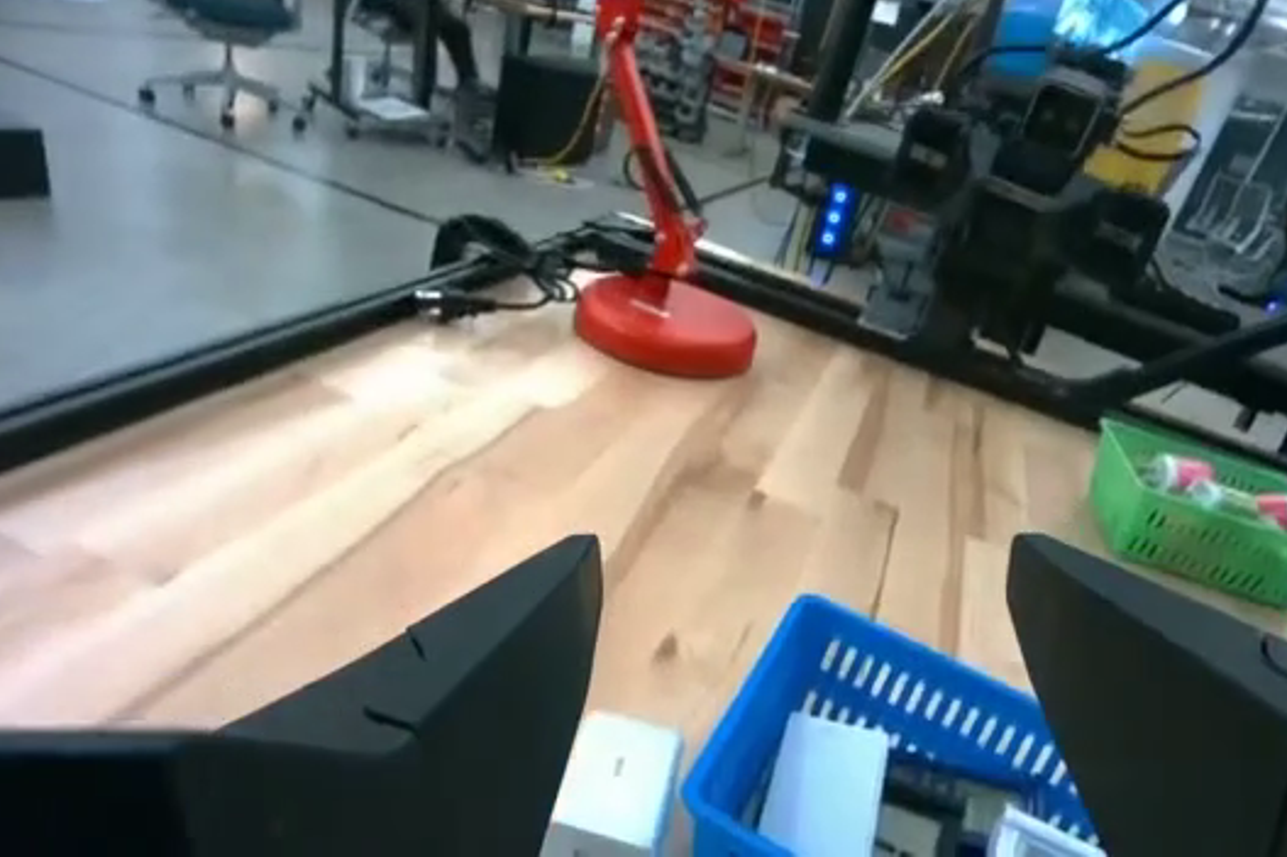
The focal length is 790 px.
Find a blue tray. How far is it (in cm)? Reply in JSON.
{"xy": [848, 672], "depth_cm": 30.2}
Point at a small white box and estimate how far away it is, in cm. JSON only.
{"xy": [621, 772], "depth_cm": 25.7}
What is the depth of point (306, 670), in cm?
28.5
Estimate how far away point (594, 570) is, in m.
0.100
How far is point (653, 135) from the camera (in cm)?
63.6
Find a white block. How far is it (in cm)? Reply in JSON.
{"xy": [826, 780], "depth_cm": 25.2}
